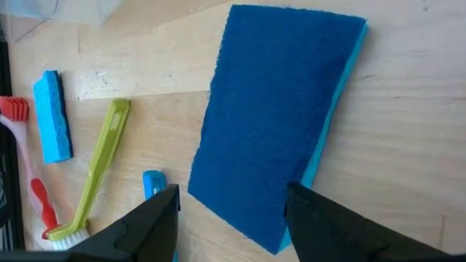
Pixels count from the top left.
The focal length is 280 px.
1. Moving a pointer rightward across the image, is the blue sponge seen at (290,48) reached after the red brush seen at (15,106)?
yes
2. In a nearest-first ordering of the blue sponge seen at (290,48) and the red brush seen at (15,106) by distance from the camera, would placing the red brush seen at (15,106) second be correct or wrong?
correct
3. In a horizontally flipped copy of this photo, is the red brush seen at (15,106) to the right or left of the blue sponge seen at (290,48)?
right
